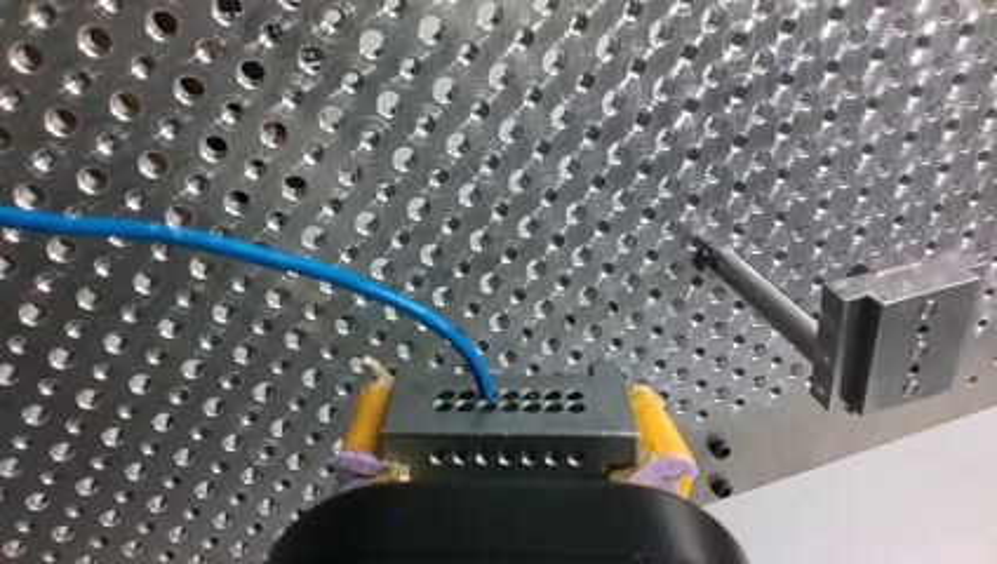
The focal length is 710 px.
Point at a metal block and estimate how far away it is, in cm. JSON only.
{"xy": [556, 431], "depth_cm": 11.1}
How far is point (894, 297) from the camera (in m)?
0.19
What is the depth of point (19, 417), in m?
0.27
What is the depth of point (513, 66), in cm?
24.8
